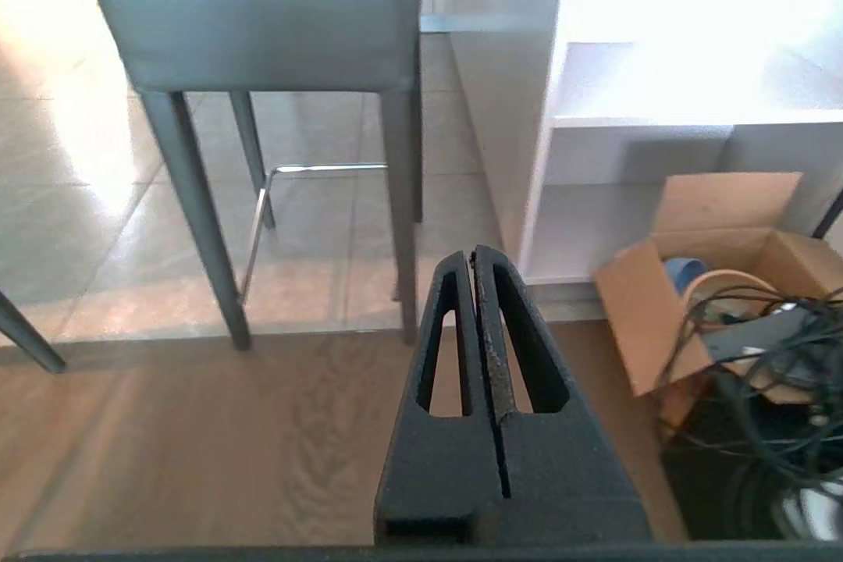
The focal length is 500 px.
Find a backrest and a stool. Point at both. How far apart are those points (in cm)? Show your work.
Backrest: pixel (268, 45), depth ≈ 65.8 cm
Stool: pixel (236, 48), depth ≈ 65.8 cm
Offset in the image plane ≈ 4.2 cm
Depth offset = 65.8 − 65.8 = 0.0 cm
Straight-line distance = √(offset in the image plane² + depth offset²) = √(4.2² + 0.0²) = 4.2 cm
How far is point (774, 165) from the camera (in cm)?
109.9
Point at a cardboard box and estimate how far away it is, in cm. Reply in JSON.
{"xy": [719, 213], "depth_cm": 95.4}
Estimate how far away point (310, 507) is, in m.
0.83
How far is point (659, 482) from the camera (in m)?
0.86
